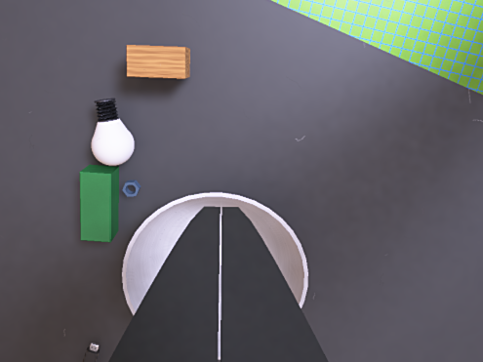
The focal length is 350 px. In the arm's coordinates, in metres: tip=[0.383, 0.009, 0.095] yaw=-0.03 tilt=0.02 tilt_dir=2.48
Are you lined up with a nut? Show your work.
Nut: pixel (128, 191)
Spot straight below the gripper: (224, 137)
Gap right in the picture ≈ -0.084 m
Gap up in the picture ≈ -0.051 m
Picture right, in the arm's axes = (cos(yaw), sin(yaw)) = (cos(-0.03), sin(-0.03)) = (1.000, -0.030)
Picture up, in the arm's axes = (-sin(yaw), cos(yaw)) = (0.030, 1.000)
Move = gap right × picture right + gap up × picture up = -0.084 × (1.000, -0.030) + (-0.051) × (0.030, 1.000) = (-0.086, -0.048) m
New position = tip + move = (0.383, 0.009) + (-0.086, -0.048) = (0.297, -0.039) m
Length of the move = √((-0.086)² + (-0.048)²) = 0.098 m
Lined up (within 0.02 m)? 0.098 ≥ 0.02, so no
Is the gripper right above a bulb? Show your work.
Bulb: pixel (110, 136)
Spot straight below the gripper: (224, 137)
Gap right in the picture ≈ -0.088 m
Gap up in the picture ≈ 0.005 m
Picture right, in the arm's axes = (cos(yaw), sin(yaw)) = (cos(-0.03), sin(-0.03)) = (1.000, -0.030)
Picture up, in the arm's axes = (-sin(yaw), cos(yaw)) = (0.030, 1.000)
Move = gap right × picture right + gap up × picture up = -0.088 × (1.000, -0.030) + 0.005 × (0.030, 1.000) = (-0.088, 0.008) m
New position = tip + move = (0.383, 0.009) + (-0.088, 0.008) = (0.295, 0.017) m
Length of the move = √((-0.088)² + 0.008²) = 0.088 m
Lined up (within 0.02 m)? 0.088 ≥ 0.02, so no
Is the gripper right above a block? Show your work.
Block: pixel (158, 61)
Spot straight below the gripper: (224, 137)
Gap right in the picture ≈ -0.049 m
Gap up in the picture ≈ 0.062 m
Picture right, in the arm's axes = (cos(yaw), sin(yaw)) = (cos(-0.03), sin(-0.03)) = (1.000, -0.030)
Picture up, in the arm's axes = (-sin(yaw), cos(yaw)) = (0.030, 1.000)
Move = gap right × picture right + gap up × picture up = -0.049 × (1.000, -0.030) + 0.062 × (0.030, 1.000) = (-0.047, 0.063) m
New position = tip + move = (0.383, 0.009) + (-0.047, 0.063) = (0.336, 0.072) m
Length of the move = √((-0.047)² + 0.063²) = 0.079 m
Lined up (within 0.02 m)? 0.079 ≥ 0.02, so no
